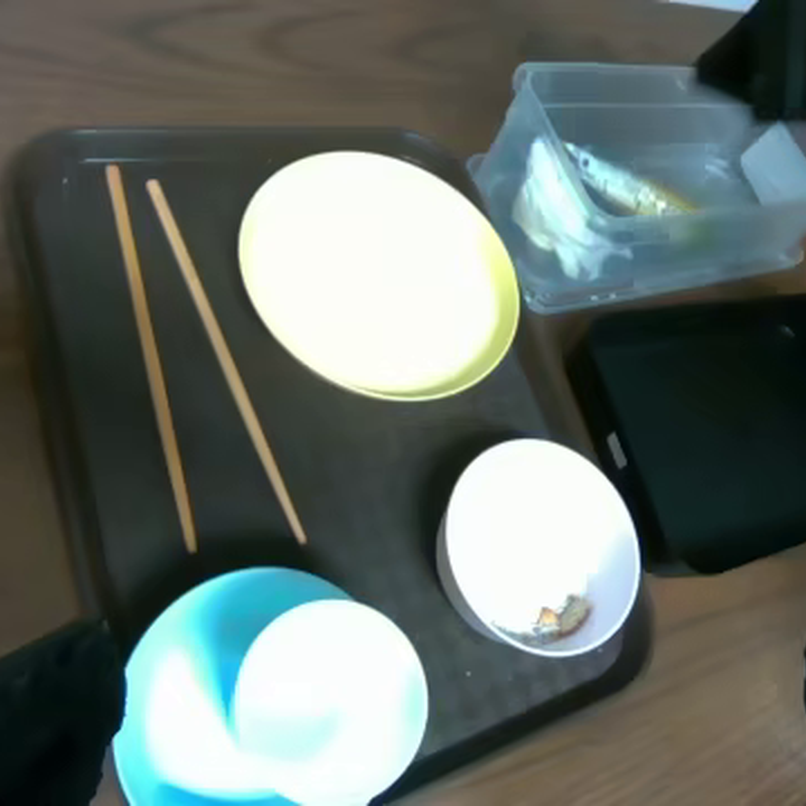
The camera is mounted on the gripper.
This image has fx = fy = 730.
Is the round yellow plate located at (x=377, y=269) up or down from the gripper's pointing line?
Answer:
down
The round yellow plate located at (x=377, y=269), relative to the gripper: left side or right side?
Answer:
left
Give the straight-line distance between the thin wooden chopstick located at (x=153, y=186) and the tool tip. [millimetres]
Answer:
426
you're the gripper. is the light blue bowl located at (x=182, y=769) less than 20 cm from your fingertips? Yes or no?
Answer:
no
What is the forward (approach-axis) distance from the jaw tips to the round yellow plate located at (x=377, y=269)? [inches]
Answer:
15.7
